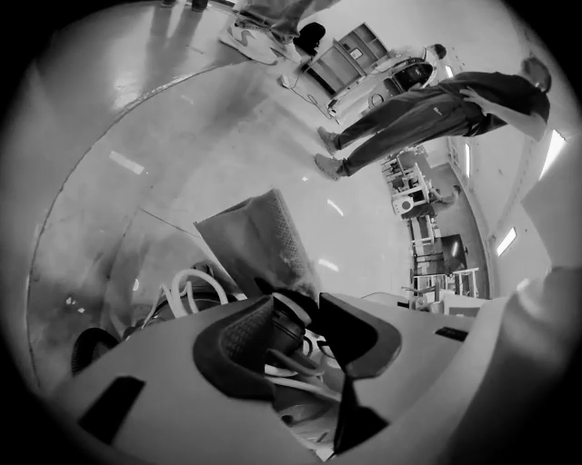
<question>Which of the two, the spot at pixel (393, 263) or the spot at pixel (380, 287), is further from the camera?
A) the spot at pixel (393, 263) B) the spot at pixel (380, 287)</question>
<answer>A) the spot at pixel (393, 263)</answer>
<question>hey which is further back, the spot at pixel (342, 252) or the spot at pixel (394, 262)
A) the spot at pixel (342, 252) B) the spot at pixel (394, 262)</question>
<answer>B) the spot at pixel (394, 262)</answer>
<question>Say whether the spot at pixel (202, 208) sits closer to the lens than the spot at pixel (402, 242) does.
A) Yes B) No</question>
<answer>A) Yes</answer>
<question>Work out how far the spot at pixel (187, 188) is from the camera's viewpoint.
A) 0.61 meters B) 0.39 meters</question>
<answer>B) 0.39 meters</answer>
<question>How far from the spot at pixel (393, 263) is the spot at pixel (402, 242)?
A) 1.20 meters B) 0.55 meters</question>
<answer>A) 1.20 meters</answer>
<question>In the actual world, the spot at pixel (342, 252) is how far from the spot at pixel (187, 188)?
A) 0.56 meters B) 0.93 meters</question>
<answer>B) 0.93 meters</answer>
